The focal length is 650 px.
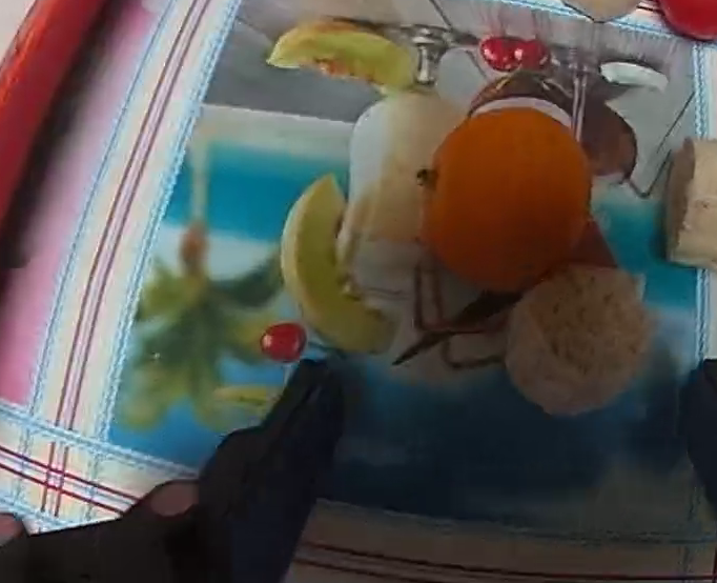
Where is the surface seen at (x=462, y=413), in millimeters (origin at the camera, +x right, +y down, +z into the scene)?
(20, 24, 126)

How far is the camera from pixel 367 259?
13.6 cm

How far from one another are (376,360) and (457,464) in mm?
26

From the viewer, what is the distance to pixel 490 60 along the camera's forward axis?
148 mm

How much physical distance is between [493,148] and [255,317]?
0.197 feet

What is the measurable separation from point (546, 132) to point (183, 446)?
0.094m

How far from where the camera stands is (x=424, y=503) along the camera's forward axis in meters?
0.122

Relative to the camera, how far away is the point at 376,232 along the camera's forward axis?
0.138 meters

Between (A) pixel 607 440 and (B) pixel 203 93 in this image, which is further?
(B) pixel 203 93

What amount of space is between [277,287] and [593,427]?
0.071 m

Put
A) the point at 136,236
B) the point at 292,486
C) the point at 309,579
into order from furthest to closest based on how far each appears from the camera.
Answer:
the point at 136,236 > the point at 309,579 > the point at 292,486

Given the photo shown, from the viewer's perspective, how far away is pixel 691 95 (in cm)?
14.2

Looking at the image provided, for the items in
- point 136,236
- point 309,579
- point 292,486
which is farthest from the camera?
point 136,236

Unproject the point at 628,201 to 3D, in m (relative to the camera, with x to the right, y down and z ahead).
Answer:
(0.060, -0.020, 0.136)

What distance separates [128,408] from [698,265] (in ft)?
0.407

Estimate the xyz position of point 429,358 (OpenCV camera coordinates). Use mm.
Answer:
(14, 14, 130)

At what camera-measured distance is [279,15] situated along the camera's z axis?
155mm

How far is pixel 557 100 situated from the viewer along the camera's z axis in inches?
5.65

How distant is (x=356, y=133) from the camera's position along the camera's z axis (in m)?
0.144

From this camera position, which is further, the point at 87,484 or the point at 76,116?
the point at 76,116

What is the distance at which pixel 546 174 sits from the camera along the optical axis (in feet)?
0.349

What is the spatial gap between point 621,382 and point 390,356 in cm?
4.6

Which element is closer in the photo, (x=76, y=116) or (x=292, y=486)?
(x=292, y=486)
